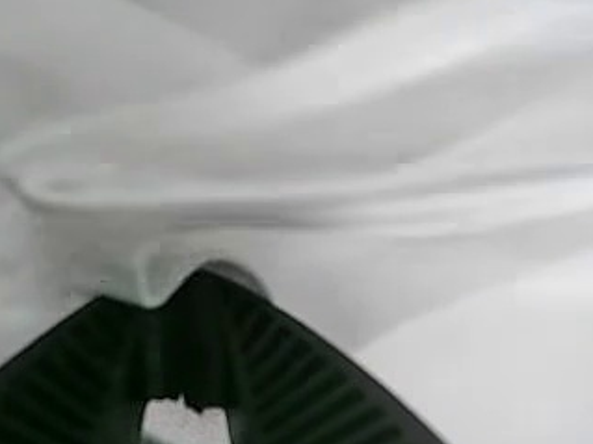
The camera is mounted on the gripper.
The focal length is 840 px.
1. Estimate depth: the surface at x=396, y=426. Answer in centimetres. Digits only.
9.7
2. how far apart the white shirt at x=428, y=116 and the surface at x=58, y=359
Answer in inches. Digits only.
2.6
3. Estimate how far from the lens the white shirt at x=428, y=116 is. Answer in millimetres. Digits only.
134
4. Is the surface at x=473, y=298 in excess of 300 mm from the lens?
no
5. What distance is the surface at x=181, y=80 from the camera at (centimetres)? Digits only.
13.4
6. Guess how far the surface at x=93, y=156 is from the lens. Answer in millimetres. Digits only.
134
